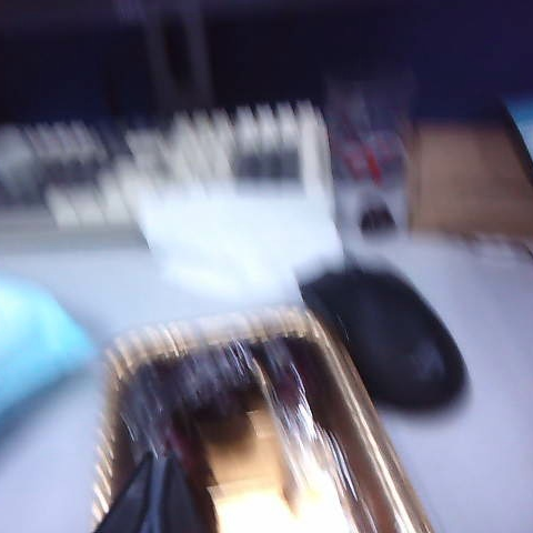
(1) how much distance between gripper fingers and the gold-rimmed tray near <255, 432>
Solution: 18.3 centimeters.
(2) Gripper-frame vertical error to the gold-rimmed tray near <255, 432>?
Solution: 13.4 centimeters down.
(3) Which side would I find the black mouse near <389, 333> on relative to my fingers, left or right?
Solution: Right.
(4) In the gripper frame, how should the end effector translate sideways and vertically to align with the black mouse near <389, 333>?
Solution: 10.4 centimeters right; 9.2 centimeters down.
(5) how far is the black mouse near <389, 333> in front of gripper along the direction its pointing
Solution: 15.3 centimeters.
